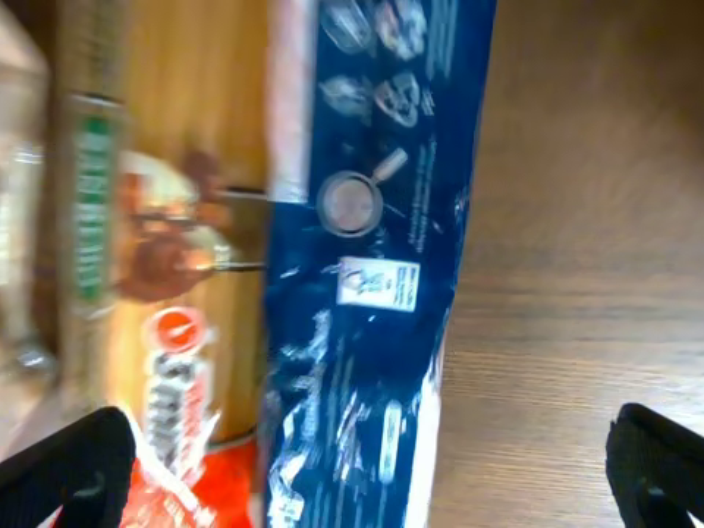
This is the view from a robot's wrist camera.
the depth at the point at (238, 272)?
1. 0.17 m
2. 0.12 m
1. 0.17 m
Can you tell how far the point at (553, 404) is from the camera?
1. 0.35 m
2. 0.12 m
3. 0.20 m
3. 0.20 m
Estimate the real-world distance between the point at (553, 404) and the point at (650, 65).
1. 0.14 m
2. 0.08 m
1. 0.14 m
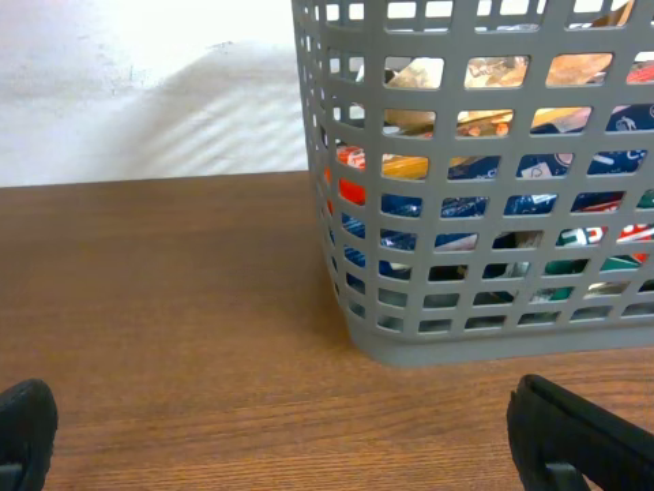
the depth at the point at (478, 90)?
1. 0.10 m
2. 0.19 m
3. 0.36 m
2. 0.19 m
Can you tell how far the point at (635, 307) is from the camera?
1. 1.32 m
2. 2.73 m
3. 0.31 m
4. 0.64 m
3. 0.31 m
Estimate the real-world distance between the point at (635, 307) and the point at (604, 375).
1. 0.35 m
2. 0.05 m
3. 0.18 m
4. 0.10 m
2. 0.05 m
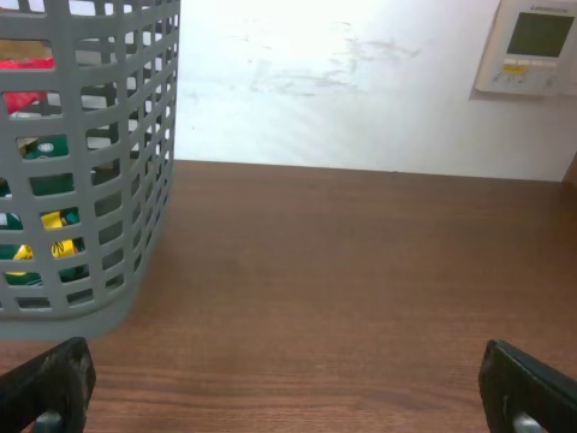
the depth at the point at (204, 57)?
1. 0.92 m
2. 0.32 m
3. 0.54 m
4. 0.19 m
3. 0.54 m
Can you tell how far the point at (42, 273) is from the camera?
1. 0.34 m
2. 0.24 m
3. 0.17 m
4. 0.48 m
2. 0.24 m
Estimate the real-world distance between the point at (344, 160) and the point at (42, 273).
1. 0.90 m
2. 0.48 m
2. 0.48 m
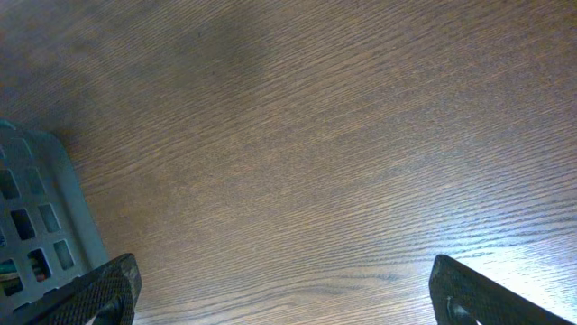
the depth at the point at (330, 110)?
1. 0.55 m
2. 0.25 m
2. 0.25 m
Can you tell how far the point at (402, 157) is from the camera?
1. 0.02 m
2. 0.24 m
3. 0.11 m
4. 0.05 m
2. 0.24 m
Estimate the real-world distance between the point at (562, 52) and the point at (330, 110).
1. 0.05 m
2. 0.09 m
3. 0.17 m
3. 0.17 m
